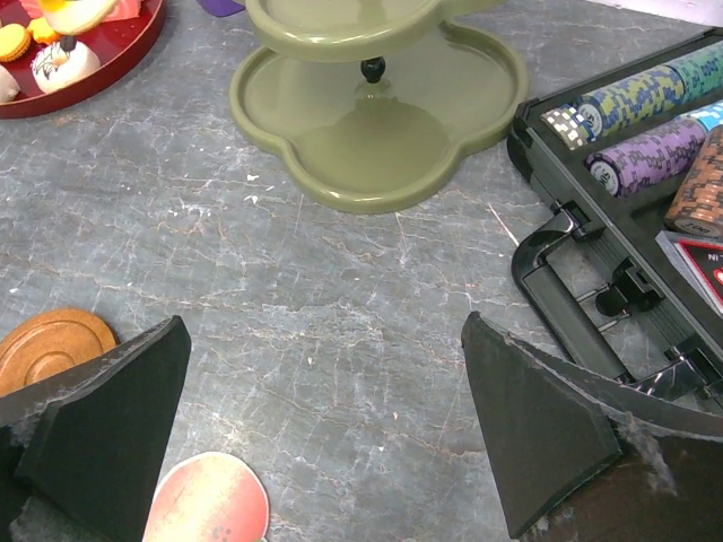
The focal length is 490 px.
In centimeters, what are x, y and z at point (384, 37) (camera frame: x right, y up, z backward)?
(1.3, 14.1, -29.6)

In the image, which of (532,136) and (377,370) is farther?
(532,136)

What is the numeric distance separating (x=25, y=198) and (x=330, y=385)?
0.349 m

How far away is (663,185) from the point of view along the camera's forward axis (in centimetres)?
35.2

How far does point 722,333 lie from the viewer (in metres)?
0.302

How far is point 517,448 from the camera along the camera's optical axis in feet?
0.360

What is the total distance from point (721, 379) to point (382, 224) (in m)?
0.246

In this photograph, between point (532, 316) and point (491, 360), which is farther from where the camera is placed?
point (532, 316)

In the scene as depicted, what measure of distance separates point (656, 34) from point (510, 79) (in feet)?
0.537

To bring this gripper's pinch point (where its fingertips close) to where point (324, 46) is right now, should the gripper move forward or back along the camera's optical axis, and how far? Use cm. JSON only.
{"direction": "forward", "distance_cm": 14.9}

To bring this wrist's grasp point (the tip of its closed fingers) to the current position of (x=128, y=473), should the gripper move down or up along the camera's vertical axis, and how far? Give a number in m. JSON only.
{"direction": "down", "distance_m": 0.026}

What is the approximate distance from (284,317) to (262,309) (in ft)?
0.061

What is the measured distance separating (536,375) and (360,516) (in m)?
0.250

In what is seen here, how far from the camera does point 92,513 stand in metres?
0.086

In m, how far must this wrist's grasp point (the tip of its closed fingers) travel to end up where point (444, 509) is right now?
0.217

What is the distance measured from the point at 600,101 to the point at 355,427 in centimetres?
30.0

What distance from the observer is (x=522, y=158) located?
408 mm

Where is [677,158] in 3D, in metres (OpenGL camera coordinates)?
(0.217, 0.077, -0.349)

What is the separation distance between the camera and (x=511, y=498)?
0.114 m

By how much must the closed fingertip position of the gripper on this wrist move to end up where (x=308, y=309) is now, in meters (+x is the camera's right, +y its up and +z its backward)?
(-0.030, -0.013, -0.227)

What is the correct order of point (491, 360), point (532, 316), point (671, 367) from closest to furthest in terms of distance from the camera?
point (491, 360) < point (671, 367) < point (532, 316)

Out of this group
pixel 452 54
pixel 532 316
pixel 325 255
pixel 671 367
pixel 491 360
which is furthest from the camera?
pixel 452 54

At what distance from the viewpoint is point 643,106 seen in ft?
1.241

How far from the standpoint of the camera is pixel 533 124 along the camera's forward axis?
0.383 m

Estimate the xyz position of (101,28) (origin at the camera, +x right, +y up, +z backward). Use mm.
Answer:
(-308, 286, -554)

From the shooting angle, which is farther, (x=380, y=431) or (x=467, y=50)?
(x=467, y=50)

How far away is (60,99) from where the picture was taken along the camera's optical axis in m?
0.486
